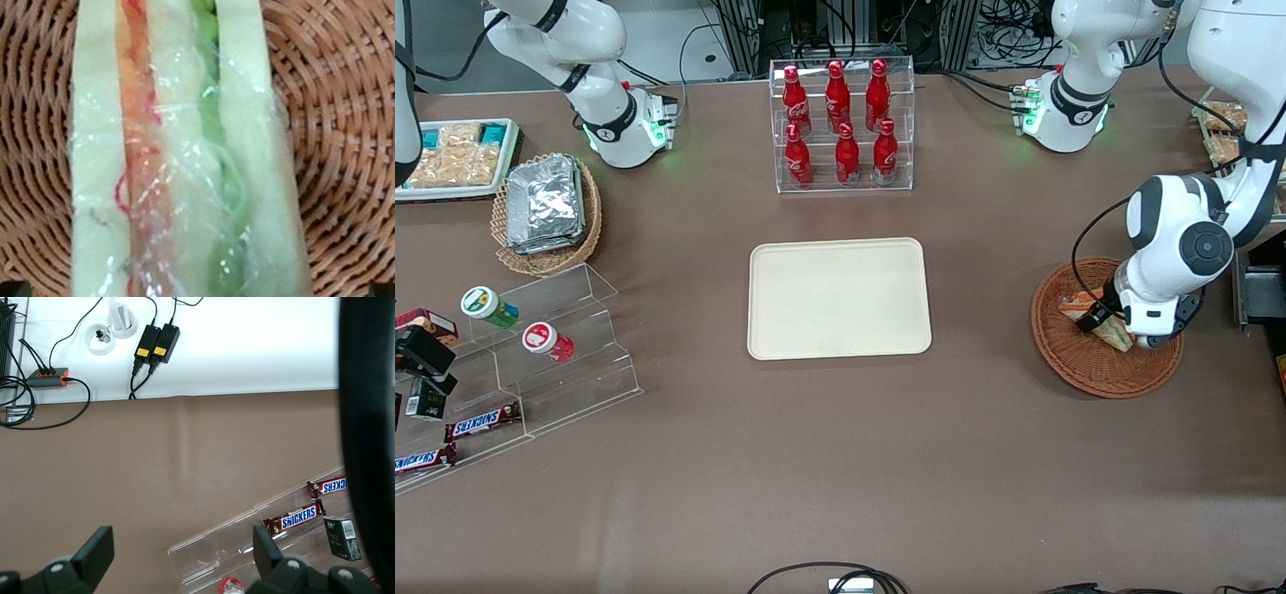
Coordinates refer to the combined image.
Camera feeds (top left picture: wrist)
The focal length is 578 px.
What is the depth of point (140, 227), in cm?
12.0
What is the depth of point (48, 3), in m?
0.193
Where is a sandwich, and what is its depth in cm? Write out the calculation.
Location: (177, 232)
Edge pixels: (71, 187), (296, 187)
Size in the image = 296 - 71 = 225 px
True size ~ 5.1 cm
Depth = focal length * true size / size in the image = 578 * 5.1 / 225 = 13.1 cm
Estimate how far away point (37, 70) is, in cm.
19.9
